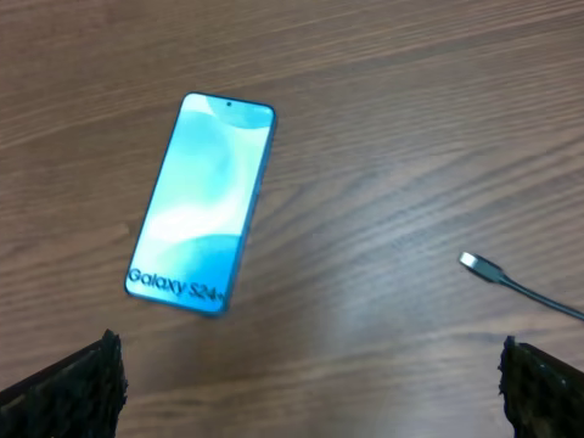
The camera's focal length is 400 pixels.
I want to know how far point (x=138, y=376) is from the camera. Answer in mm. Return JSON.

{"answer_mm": 275}

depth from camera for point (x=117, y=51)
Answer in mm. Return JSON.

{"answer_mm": 332}

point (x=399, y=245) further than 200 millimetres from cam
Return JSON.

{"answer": true}

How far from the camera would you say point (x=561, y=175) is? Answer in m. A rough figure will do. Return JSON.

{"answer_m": 0.27}

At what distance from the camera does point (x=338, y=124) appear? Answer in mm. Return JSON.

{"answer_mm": 299}

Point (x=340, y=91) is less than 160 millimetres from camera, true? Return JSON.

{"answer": false}

